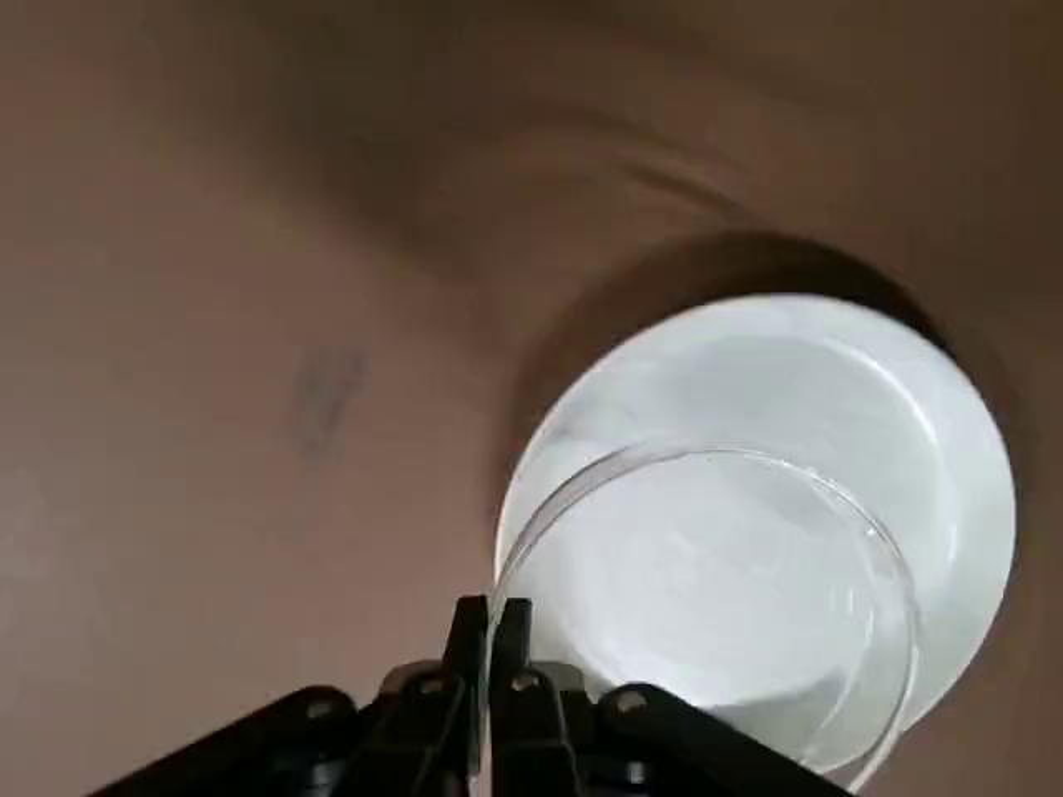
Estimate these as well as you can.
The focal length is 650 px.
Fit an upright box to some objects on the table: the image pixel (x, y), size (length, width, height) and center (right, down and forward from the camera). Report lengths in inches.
- white plate: [851, 394]; [7.2, 4.8, 0.7]; [3.7, 1.1, 9.0] in

